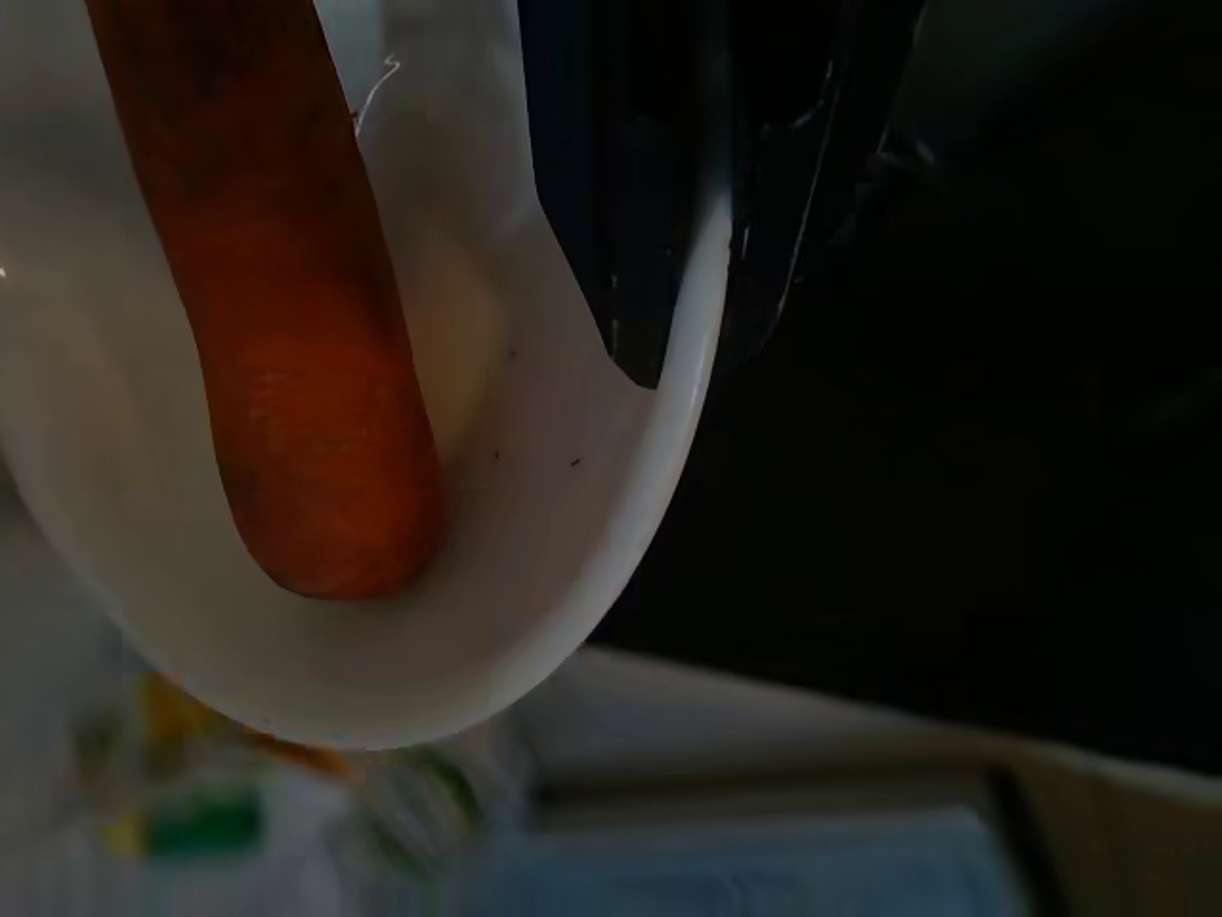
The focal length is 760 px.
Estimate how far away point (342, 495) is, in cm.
10.7
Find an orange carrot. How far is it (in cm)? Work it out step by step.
Pixel: (287, 287)
Edges: (185, 312), (389, 254)
Apparent size = sqrt((389 - 185)^2 + (312 - 254)^2) = 212 px
True size: about 2.9 cm
Distance from the camera = focal length * true size / apparent size = 760 * 2.9 / 212 = 10.4 cm
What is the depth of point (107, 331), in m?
0.14
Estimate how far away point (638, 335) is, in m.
0.08
